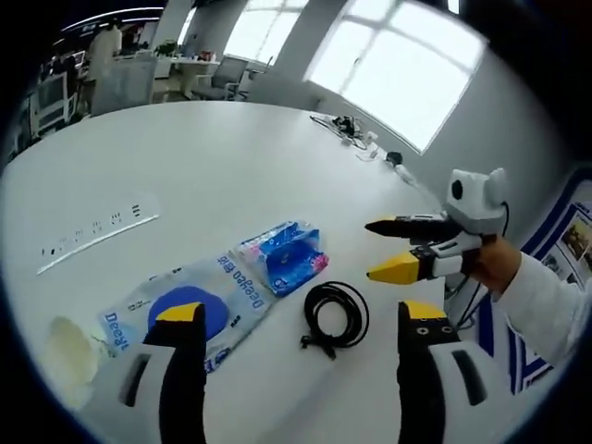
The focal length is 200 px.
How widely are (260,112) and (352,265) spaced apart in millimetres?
800

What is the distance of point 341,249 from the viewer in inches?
15.73

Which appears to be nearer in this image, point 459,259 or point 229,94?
point 459,259

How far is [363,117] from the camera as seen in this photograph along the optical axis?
1862mm

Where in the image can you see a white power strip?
(97,231)

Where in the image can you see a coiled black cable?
[336, 316]

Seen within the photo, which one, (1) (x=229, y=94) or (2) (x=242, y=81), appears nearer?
(1) (x=229, y=94)

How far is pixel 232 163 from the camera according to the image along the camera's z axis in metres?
0.443

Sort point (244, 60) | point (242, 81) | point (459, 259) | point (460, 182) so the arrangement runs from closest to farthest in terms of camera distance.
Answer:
point (459, 259)
point (460, 182)
point (244, 60)
point (242, 81)

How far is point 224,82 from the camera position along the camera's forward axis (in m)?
2.016

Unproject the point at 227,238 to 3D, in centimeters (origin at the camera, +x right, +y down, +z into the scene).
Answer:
(-12.2, 3.0, 30.0)

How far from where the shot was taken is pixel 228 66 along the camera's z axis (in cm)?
193.3

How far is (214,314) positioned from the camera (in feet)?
0.637

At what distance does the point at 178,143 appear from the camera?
16.03 inches

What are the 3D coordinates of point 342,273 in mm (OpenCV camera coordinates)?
(77, 101, 354)

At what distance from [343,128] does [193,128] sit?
39.48 inches

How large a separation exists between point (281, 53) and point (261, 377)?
10.494ft

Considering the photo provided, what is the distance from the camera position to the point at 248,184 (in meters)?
0.415

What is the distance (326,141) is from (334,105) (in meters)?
1.523

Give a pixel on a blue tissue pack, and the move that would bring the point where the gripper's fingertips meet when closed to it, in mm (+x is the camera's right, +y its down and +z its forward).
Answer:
(282, 255), offset (-27, 4, 168)
